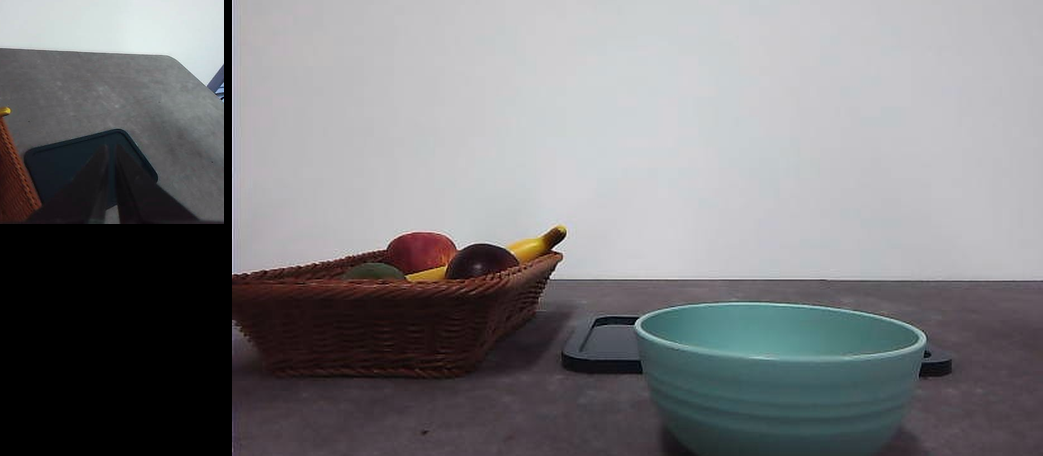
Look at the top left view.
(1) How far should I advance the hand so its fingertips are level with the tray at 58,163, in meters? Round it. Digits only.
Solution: 0.30
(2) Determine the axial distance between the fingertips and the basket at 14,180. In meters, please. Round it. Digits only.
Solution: 0.21
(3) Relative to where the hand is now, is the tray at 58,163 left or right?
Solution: left
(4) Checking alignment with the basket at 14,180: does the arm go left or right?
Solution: left
